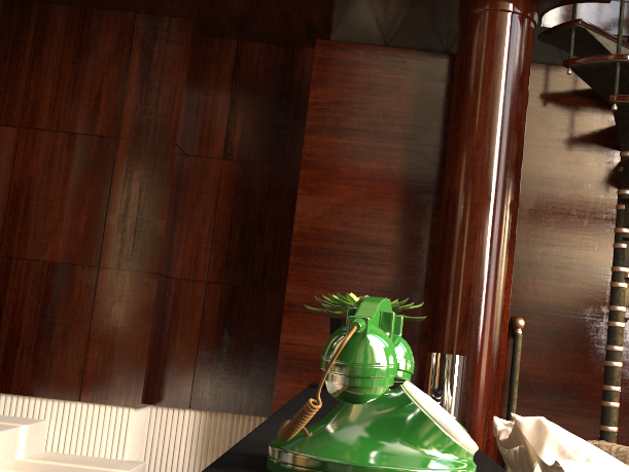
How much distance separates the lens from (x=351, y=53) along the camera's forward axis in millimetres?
3984

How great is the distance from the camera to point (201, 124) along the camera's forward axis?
179 inches

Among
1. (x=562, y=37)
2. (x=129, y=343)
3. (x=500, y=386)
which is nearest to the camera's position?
(x=500, y=386)

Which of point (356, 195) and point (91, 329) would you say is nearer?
point (356, 195)

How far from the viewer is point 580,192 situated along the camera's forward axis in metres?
3.86

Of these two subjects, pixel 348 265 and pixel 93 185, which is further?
pixel 93 185

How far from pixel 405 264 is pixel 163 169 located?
124 centimetres

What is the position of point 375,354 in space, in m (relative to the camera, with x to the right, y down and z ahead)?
(0.04, 0.08, 0.59)

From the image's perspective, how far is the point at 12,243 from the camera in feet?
14.0

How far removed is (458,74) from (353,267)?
916 mm

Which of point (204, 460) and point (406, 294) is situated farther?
point (204, 460)

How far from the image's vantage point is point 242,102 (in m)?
4.55

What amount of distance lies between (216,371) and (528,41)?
2.10 m

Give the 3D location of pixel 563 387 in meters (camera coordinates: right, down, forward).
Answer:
(1.04, 0.63, 3.77)

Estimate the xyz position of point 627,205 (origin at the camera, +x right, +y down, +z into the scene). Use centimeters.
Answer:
(133, -13, 381)

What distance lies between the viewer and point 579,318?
3801mm

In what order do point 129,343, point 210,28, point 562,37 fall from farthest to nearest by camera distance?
1. point 210,28
2. point 129,343
3. point 562,37

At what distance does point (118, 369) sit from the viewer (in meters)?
4.18

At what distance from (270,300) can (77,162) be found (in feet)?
3.62

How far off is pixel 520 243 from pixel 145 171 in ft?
5.72

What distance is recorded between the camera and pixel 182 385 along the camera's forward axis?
440 cm

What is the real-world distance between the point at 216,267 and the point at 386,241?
976 mm

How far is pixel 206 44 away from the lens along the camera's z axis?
4.59 meters
